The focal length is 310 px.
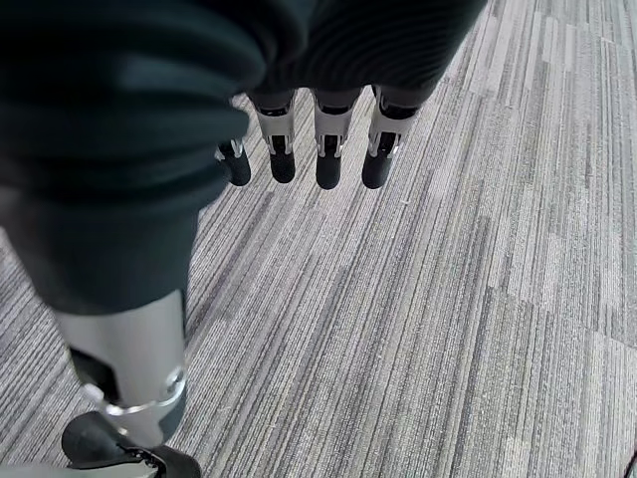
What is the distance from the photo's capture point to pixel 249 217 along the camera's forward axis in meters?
0.54

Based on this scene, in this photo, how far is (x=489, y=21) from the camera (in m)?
0.80

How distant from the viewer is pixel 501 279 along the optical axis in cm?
52.4

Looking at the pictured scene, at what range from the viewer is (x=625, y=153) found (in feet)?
2.15

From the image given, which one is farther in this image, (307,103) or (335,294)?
(307,103)

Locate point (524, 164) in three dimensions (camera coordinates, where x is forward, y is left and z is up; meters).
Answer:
(0.625, -0.441, 0.180)

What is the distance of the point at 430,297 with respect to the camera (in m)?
0.50

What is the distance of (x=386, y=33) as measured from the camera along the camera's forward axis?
0.07 metres

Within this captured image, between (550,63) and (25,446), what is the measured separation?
1236 millimetres

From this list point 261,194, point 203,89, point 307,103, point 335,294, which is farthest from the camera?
point 307,103

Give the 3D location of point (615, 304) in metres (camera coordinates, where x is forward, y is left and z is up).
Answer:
(0.518, -0.522, -0.082)

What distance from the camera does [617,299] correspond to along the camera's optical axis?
20.53 inches

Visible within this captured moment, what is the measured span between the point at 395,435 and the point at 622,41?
1.17 meters

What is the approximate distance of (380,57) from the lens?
79 mm

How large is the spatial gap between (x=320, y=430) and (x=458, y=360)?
8.92 inches

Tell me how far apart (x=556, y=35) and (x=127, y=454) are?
49.42 inches

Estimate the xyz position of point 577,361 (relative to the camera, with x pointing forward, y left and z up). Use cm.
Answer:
(47.8, -42.1, -16.4)

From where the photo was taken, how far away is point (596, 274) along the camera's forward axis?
53.8 cm

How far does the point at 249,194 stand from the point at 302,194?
95 mm

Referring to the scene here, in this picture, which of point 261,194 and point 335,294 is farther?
point 261,194

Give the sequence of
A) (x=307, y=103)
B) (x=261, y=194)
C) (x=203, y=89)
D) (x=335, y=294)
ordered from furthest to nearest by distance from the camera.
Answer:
1. (x=307, y=103)
2. (x=261, y=194)
3. (x=335, y=294)
4. (x=203, y=89)

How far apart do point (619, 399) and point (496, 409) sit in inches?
7.81

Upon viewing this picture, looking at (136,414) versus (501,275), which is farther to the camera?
(501,275)
